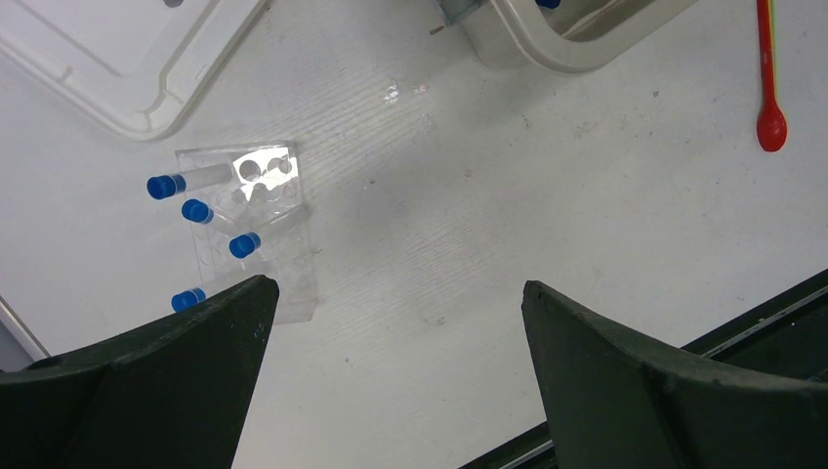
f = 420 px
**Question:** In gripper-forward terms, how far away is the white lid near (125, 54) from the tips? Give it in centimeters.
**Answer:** 20.6 centimeters or so.

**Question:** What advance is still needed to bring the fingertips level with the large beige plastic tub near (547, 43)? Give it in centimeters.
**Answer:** Approx. 10.4 centimeters.

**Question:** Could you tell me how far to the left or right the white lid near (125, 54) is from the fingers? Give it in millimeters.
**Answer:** 201 millimeters left to line up with the white lid near (125, 54).

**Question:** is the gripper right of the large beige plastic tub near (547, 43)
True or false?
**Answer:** false

